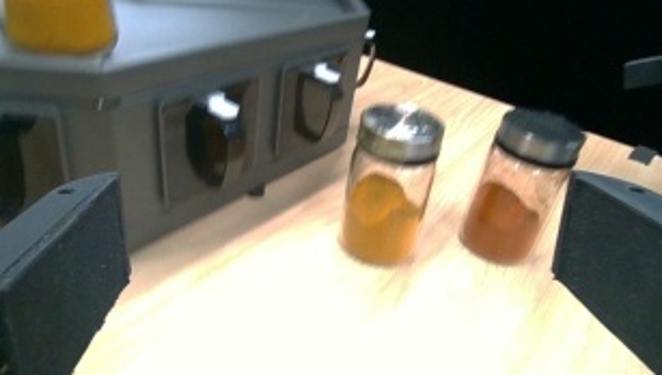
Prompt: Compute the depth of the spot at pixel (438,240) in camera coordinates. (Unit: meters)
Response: That's 0.394 meters.

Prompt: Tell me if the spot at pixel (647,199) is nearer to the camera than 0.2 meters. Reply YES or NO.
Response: YES

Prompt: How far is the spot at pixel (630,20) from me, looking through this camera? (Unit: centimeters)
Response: 85.0 centimeters or so.

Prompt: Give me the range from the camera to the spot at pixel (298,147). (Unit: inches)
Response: The camera is 16.5 inches from the spot at pixel (298,147).

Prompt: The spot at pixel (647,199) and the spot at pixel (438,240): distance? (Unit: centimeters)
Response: Best guess: 31.1 centimeters.

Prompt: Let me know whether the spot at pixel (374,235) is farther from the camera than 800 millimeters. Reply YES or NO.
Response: NO

